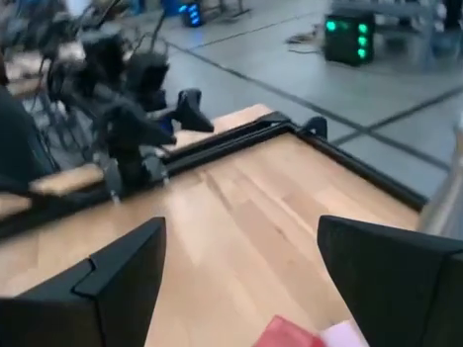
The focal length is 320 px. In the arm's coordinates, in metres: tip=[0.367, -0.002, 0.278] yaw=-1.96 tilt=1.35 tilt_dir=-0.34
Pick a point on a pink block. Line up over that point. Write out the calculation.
Pink block: pixel (348, 340)
Going straight down, the gripper lands: below the image
Error right in the image ≈ 0.071 m
Error up in the image ≈ 0.103 m
Image right, in the arm's axes = (cos(yaw), sin(yaw)) = (cos(-1.96), sin(-1.96)) = (-0.379, -0.925)
Image up, in the arm's axes = (-sin(yaw), cos(yaw)) = (0.925, -0.379)
Move = error right × image right + error up × image up = 0.071 × (-0.379, -0.925) + 0.103 × (0.925, -0.379) = (0.068, -0.105) m
New position = tip + move = (0.367, -0.002) + (0.068, -0.105) = (0.435, -0.107) m
Length of the move = √(0.068² + (-0.105)²) = 0.125 m
Lined up before moving (within 0.02 m)? 0.125 ≥ 0.02, so no
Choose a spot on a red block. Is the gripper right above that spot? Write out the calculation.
Red block: pixel (285, 339)
Going straight down, the gripper lands: below the image
Error right in the image ≈ 0.008 m
Error up in the image ≈ 0.095 m
Image right, in the arm's axes = (cos(yaw), sin(yaw)) = (cos(-1.96), sin(-1.96)) = (-0.379, -0.925)
Image up, in the arm's axes = (-sin(yaw), cos(yaw)) = (0.925, -0.379)
Move = error right × image right + error up × image up = 0.008 × (-0.379, -0.925) + 0.095 × (0.925, -0.379) = (0.085, -0.043) m
New position = tip + move = (0.367, -0.002) + (0.085, -0.043) = (0.452, -0.045) m
Length of the move = √(0.085² + (-0.043)²) = 0.095 m
Lined up (within 0.02 m)? 0.095 ≥ 0.02, so no
